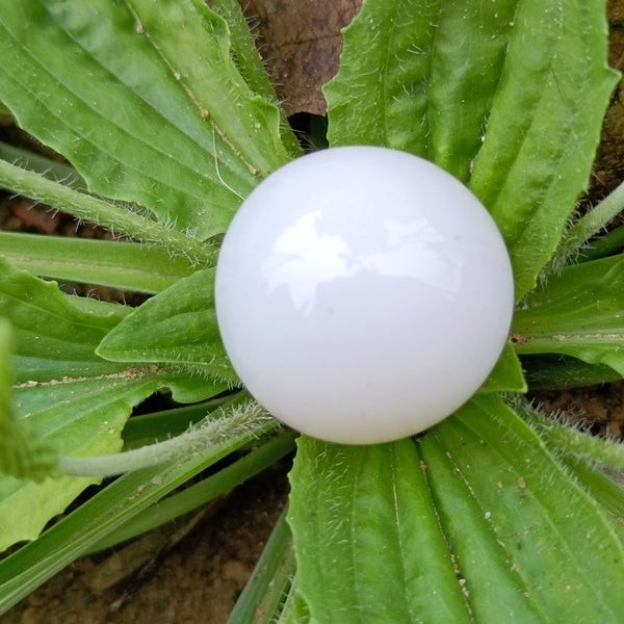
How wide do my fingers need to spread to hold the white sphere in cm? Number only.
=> 2.7
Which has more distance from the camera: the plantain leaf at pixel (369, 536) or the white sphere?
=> plantain leaf
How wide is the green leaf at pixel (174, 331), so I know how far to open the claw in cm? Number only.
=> 0.9
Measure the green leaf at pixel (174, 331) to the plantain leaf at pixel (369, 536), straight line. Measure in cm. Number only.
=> 3.0
